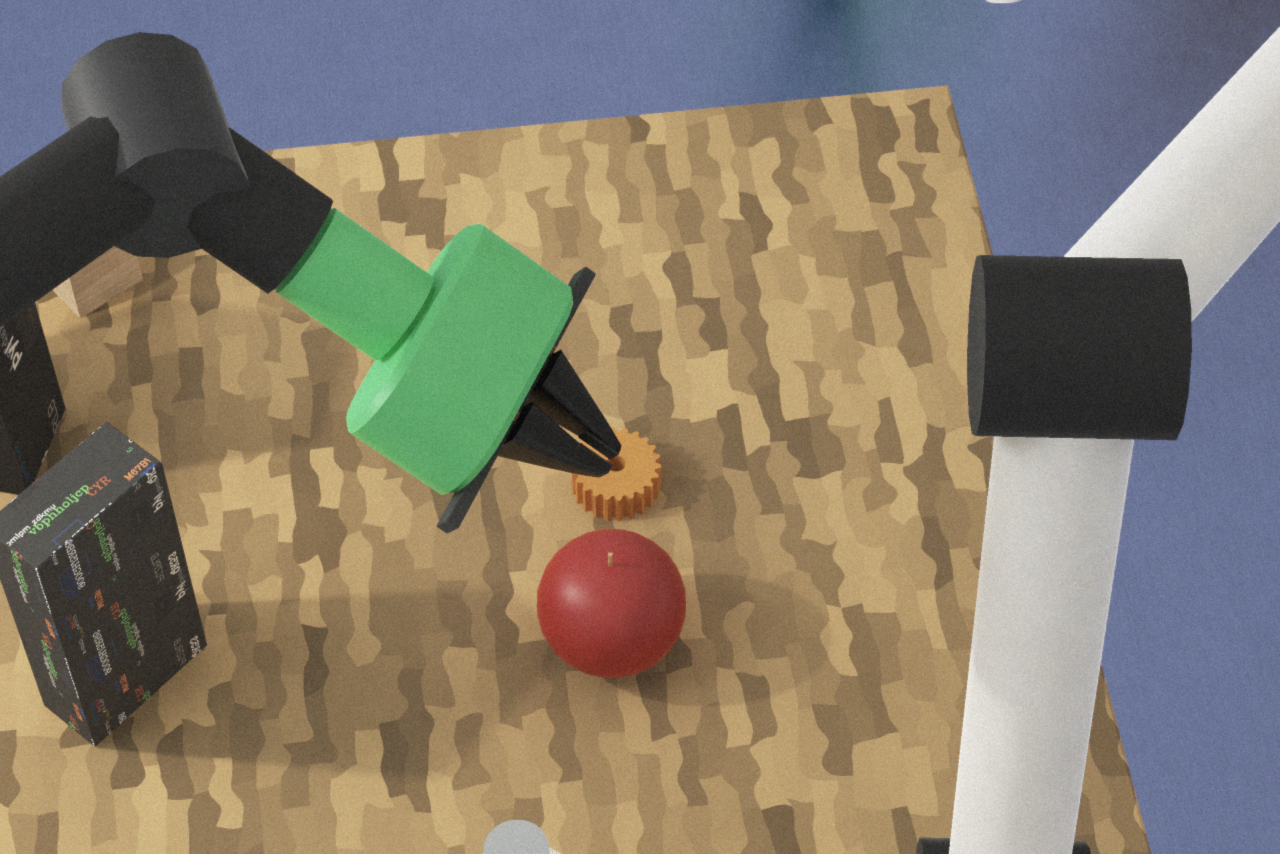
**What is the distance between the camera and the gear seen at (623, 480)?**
1.56 m

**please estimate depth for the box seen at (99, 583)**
1.40 m

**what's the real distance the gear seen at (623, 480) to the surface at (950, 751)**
0.24 m

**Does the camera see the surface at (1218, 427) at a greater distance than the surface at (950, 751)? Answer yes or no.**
yes

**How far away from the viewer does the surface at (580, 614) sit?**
1.46 m

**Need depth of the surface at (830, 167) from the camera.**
1.74 m

